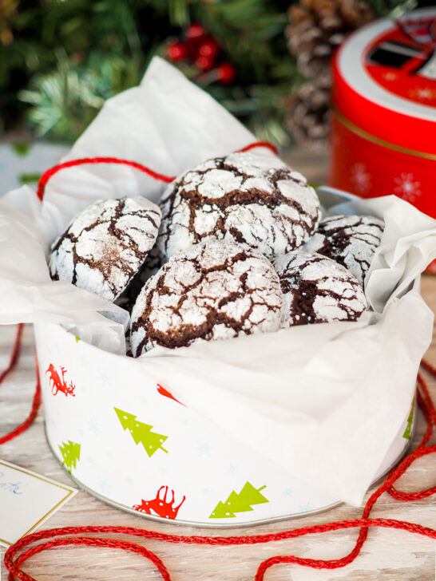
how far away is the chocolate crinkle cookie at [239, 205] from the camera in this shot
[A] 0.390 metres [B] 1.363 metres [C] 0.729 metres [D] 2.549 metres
A
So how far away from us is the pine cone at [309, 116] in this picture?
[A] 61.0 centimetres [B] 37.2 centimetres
A
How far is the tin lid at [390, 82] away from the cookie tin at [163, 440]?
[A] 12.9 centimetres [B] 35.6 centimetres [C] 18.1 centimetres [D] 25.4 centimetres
D
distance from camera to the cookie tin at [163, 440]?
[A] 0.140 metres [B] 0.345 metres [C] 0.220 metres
B
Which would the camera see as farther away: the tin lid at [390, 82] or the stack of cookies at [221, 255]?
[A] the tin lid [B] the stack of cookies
A
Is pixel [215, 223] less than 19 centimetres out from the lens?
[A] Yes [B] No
B
